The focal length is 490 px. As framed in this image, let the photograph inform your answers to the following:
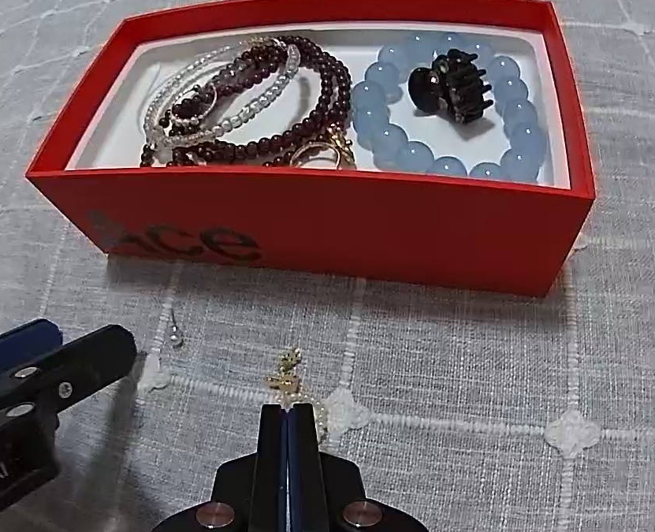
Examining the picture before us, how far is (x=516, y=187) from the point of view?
0.359ft

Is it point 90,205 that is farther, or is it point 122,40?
point 122,40

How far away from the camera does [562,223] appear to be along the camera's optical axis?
11.6 centimetres

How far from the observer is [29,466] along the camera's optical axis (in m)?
0.086

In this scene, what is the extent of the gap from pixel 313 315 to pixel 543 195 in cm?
8.7

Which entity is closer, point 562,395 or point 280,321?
point 562,395

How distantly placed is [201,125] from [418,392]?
116mm

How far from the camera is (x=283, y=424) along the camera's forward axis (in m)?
0.109

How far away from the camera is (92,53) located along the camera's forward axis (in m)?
0.282

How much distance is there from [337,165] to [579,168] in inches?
2.78

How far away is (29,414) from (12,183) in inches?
8.05

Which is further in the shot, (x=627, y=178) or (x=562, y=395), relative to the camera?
(x=627, y=178)

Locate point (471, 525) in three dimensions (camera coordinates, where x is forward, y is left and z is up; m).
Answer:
(0.123, -0.043, -0.074)

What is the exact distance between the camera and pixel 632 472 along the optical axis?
118mm

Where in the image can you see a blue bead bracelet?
(452, 108)

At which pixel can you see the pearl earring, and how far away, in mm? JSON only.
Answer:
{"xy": [292, 381], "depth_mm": 156}

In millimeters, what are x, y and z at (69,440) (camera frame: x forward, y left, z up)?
(159, 98, -66)

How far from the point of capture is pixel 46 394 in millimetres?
115

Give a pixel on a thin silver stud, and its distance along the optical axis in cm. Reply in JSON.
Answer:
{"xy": [174, 339], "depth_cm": 17.0}

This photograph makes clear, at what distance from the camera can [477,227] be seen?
126 mm
